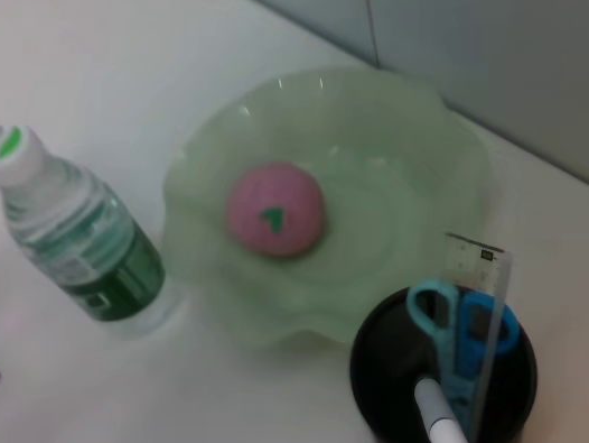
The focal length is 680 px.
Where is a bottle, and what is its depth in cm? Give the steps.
Position in the image: (68, 223)
Opposite edges: (36, 266), (112, 190)
Apparent size = √((112 - 36)² + (266 - 190)²) = 107 px
True size ≈ 5.9 cm
Distance from the camera = focal length · true size / apparent size = 680 · 5.9 / 107 = 37.5 cm
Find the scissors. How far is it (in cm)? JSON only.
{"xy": [459, 350], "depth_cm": 32.5}
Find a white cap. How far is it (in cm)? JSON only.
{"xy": [13, 154], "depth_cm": 33.1}
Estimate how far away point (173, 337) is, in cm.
45.3
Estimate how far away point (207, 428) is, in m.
0.412
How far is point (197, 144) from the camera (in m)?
0.477
